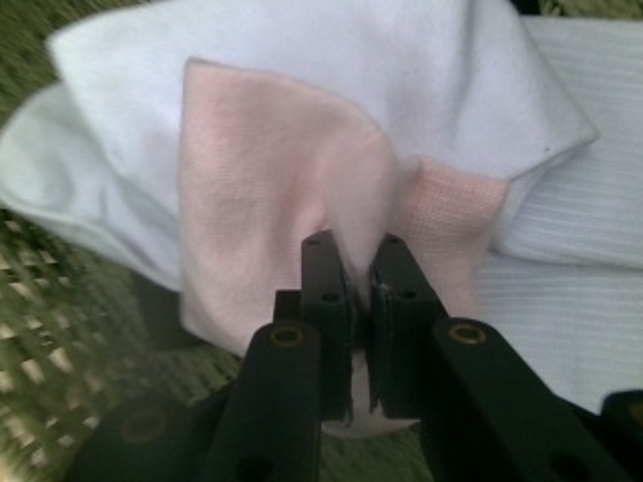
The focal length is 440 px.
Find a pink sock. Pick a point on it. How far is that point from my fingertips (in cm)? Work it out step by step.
Where the fingertips would meet: at (344, 274), depth ≈ 11.2 cm
Pink sock: at (270, 191), depth ≈ 10.8 cm
Ahead = object depth - fingertip depth = 10.8 - 11.2 = -0.4 cm
Right of the fingertips ≈ -1.9 cm
Down from the fingertips ≈ -2.1 cm
Distance = √(ahead² + right² + down²) = √((-0.4)² + (-1.9)² + (-2.1)²) = 2.9 cm
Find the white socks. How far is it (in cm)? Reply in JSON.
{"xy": [611, 141], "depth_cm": 11.9}
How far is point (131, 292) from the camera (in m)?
0.171
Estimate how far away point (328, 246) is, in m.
0.104
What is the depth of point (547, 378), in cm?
13.3
